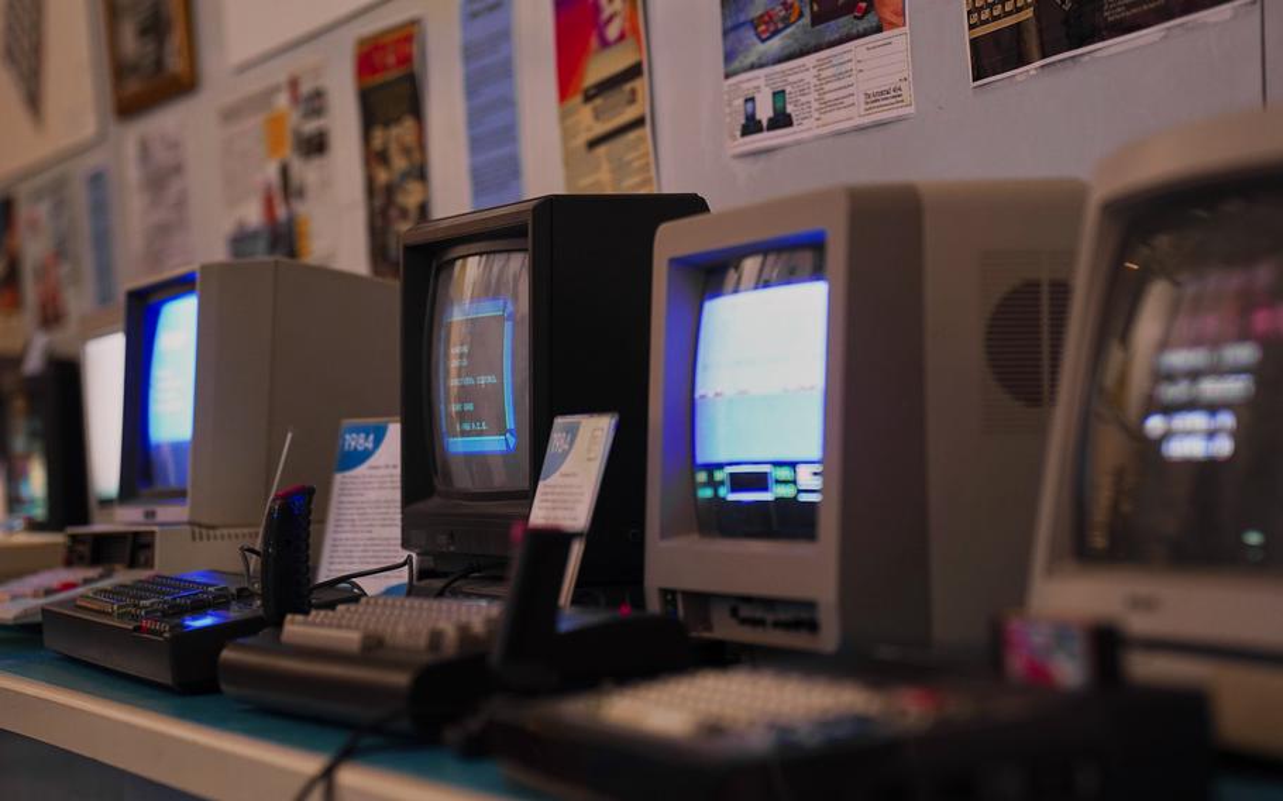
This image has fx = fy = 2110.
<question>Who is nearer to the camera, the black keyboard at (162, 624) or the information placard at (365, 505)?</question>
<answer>the black keyboard</answer>
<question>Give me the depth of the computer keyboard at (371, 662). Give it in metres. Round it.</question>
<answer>approx. 1.5 meters</answer>
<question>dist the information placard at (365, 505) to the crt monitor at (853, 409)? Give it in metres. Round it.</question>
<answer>approx. 0.7 meters</answer>
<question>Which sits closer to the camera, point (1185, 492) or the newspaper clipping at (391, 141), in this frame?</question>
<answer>point (1185, 492)</answer>
